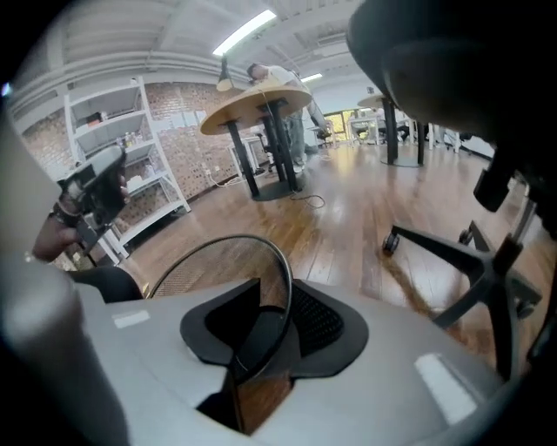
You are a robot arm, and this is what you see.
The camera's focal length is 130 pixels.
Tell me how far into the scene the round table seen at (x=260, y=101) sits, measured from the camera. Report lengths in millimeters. 630
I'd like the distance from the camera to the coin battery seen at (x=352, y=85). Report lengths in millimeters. Not in frame
